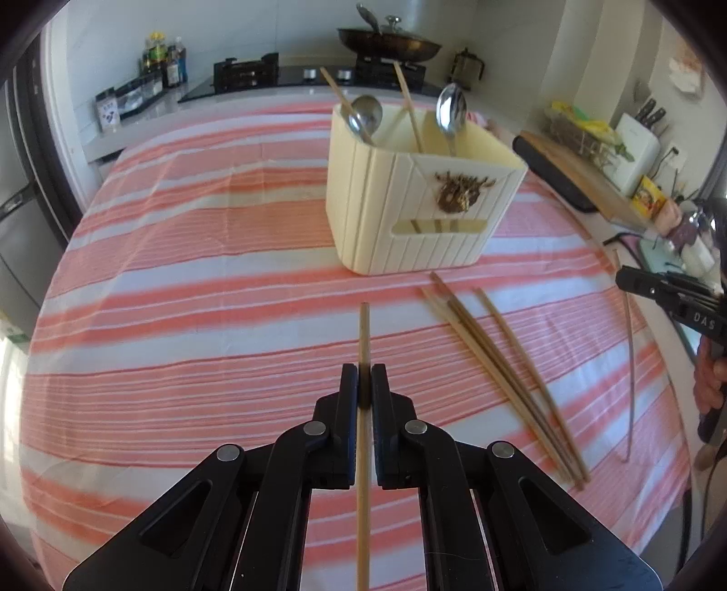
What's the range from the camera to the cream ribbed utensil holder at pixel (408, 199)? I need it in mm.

197 millimeters

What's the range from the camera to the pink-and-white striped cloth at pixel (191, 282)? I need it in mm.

229 millimeters

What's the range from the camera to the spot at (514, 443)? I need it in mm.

182 millimeters

